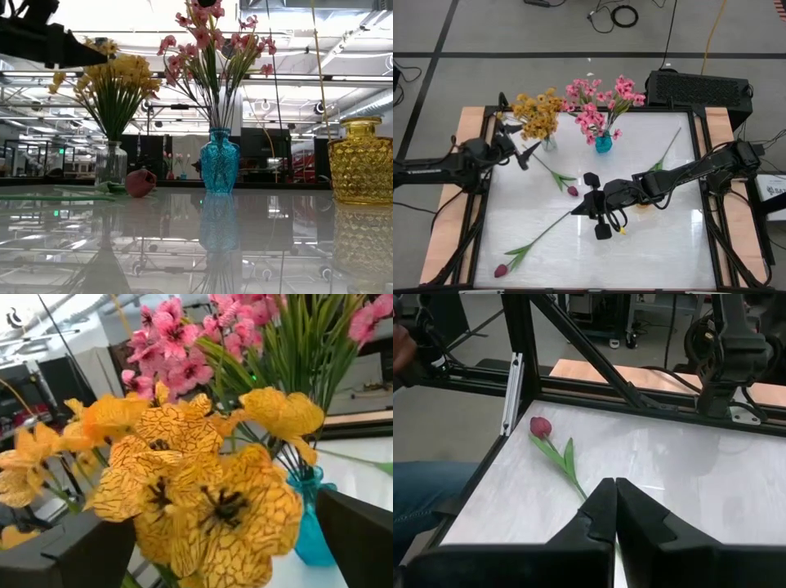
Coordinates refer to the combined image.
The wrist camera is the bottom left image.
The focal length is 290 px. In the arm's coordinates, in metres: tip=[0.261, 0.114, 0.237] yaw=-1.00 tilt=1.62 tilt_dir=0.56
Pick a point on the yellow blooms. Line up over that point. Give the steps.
Yellow blooms: at (185, 497)
Going straight down, the gripper lands at: (232, 505)
Gap right in the picture: about -0.012 m
Gap up in the picture: about -0.019 m, ignoring height (the point only appears above the landing spot because of the viewpoint)
Picture right, in the arm's axes = (cos(yaw), sin(yaw)) = (cos(-1.00), sin(-1.00)) = (0.540, -0.841)
Picture up, in the arm's axes = (-sin(yaw), cos(yaw)) = (0.841, 0.540)
Move = gap right * picture right + gap up * picture up = -0.012 * (0.540, -0.841) + (-0.019) * (0.841, 0.540) = (-0.022, 0.000) m
Goal = tip + move = (0.261, 0.114) + (-0.022, 0.000) = (0.239, 0.114) m
Distance to move = sqrt((-0.022)^2 + 0.000^2) = 0.022 m
Lined up already (within 0.02 m)? 0.022 >= 0.02, so no
